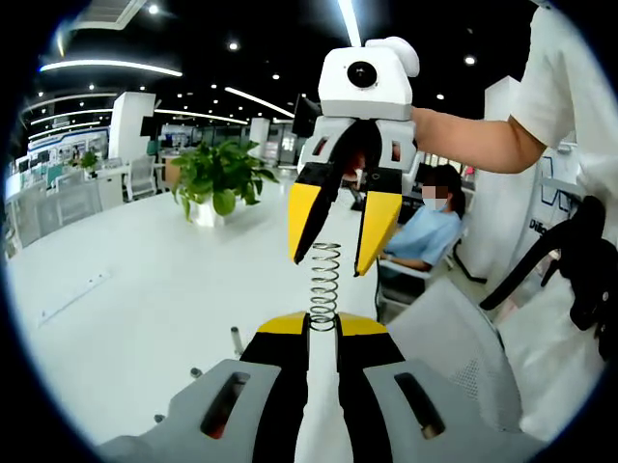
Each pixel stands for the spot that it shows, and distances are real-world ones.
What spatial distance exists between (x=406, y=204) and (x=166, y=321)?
2874 millimetres

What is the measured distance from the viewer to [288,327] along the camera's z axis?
3.56 inches

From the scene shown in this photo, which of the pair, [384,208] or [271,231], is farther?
[271,231]

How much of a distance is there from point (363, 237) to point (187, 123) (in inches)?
276.87

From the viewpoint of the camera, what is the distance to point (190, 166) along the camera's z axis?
1.793 feet

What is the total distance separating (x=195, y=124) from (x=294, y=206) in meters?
7.037

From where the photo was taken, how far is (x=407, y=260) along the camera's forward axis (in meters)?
0.976

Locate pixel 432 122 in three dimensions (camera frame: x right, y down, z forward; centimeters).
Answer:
(14.4, -13.0, 20.4)

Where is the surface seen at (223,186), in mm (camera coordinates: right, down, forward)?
(-284, -121, 564)

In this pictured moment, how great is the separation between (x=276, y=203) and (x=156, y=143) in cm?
342.1

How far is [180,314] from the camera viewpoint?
27.8cm

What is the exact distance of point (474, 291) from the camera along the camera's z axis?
1.906 metres

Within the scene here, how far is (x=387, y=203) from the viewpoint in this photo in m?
0.105

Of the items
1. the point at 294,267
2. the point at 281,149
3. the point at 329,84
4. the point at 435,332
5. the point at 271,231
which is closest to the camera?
the point at 329,84

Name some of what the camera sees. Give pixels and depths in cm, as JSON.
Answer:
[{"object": "white pot", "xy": [205, 215], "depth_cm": 62.0}]

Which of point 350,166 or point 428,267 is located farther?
point 428,267

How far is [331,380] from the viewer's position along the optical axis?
22.9cm

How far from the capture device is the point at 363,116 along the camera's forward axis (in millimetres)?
145
